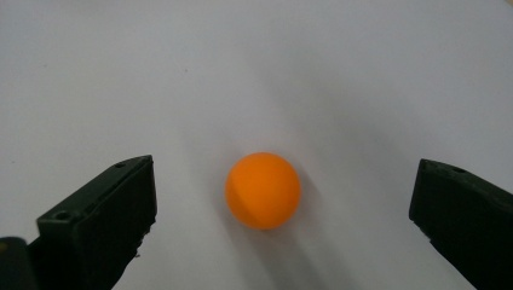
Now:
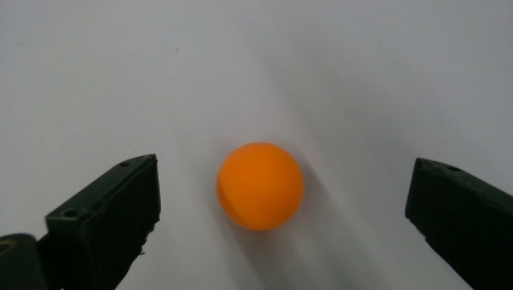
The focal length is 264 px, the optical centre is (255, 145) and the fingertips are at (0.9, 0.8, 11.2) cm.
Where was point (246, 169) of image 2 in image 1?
[251, 175]
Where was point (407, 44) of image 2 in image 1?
[391, 62]
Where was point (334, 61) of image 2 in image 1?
[326, 77]
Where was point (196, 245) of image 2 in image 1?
[204, 245]
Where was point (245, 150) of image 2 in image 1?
[249, 159]
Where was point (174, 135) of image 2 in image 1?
[182, 146]
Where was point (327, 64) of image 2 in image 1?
[319, 81]
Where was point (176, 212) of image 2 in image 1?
[185, 214]
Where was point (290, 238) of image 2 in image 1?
[292, 237]
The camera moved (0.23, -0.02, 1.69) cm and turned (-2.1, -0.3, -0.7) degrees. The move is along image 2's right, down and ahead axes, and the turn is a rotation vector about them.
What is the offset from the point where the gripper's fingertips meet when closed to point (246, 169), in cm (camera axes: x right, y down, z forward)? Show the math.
Same point in image 1: (251, 175)
Lens distortion: small
Without the rotation = (251, 175) rotated by (2.1, 0.3, 0.7) degrees = (252, 165)
Parallax in x = 252 - 246 = 6 px, too small to triangulate
Depth ~ 11.0 cm
Right of the camera = (x - centre x) * depth / focal length = (246 - 255) * 11.0 / 264 = -0.4 cm
Down from the camera = (y - centre y) * depth / focal length = (169 - 145) * 11.0 / 264 = 1.0 cm
Offset = (right, down, depth) - fingertips = (-0.4, 1.0, 11.0) - (0.9, 0.8, 11.2) = (-1.3, 0.2, -0.2) cm
Would the fingertips close on that exact spot? yes
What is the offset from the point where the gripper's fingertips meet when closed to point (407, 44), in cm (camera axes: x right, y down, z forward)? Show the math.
Same point in image 1: (391, 62)
Lens distortion: small, but there's too little parallax to triangulate reliably
Depth ~ 16.5 cm
Right of the camera = (x - centre x) * depth / focal length = (407 - 255) * 16.5 / 264 = 9.5 cm
Down from the camera = (y - centre y) * depth / focal length = (44 - 145) * 16.5 / 264 = -6.3 cm
Offset = (right, down, depth) - fingertips = (9.5, -6.3, 16.5) - (0.9, 0.8, 11.2) = (8.6, -7.1, 5.3) cm
Would the fingertips close on that exact spot? no
